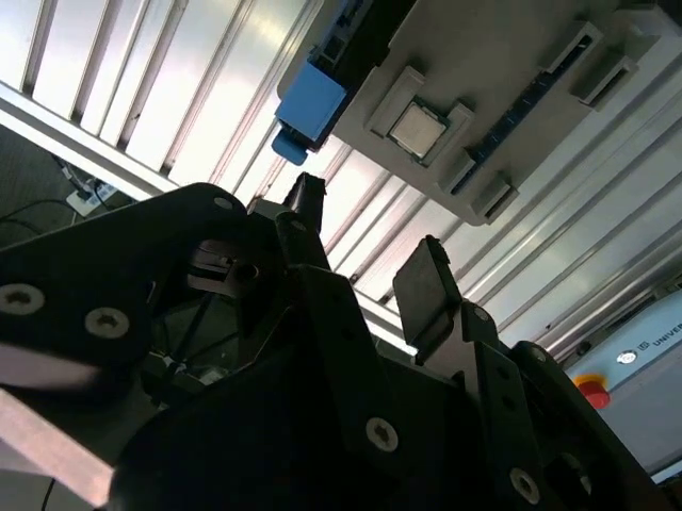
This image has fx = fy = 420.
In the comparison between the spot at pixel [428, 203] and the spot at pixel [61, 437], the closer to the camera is the spot at pixel [61, 437].
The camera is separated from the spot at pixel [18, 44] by 322 millimeters.
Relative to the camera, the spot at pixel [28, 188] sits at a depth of 1316 millimeters.
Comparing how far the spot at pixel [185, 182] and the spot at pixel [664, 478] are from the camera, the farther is the spot at pixel [664, 478].
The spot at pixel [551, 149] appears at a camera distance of 335 millimeters.
